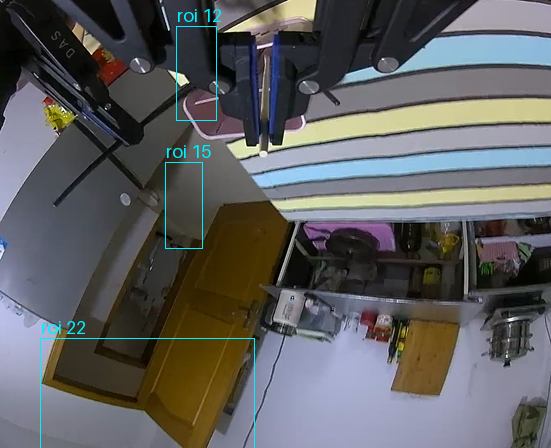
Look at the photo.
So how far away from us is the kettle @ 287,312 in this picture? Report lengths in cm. 126.8 centimetres
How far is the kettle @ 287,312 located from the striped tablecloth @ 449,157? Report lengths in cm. 109.6 centimetres
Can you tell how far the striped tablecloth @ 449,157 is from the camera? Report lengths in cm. 36.3 centimetres
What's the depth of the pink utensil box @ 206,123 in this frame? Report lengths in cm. 31.3 centimetres
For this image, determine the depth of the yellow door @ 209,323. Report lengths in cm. 158.1 centimetres
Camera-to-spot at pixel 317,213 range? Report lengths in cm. 65.6 centimetres
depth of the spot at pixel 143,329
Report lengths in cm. 305.6 centimetres
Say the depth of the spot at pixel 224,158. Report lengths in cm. 169.4 centimetres
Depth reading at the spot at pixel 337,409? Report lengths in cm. 119.5 centimetres
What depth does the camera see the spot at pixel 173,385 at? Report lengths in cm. 138.4 centimetres
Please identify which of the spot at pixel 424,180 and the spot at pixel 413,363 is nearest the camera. the spot at pixel 424,180
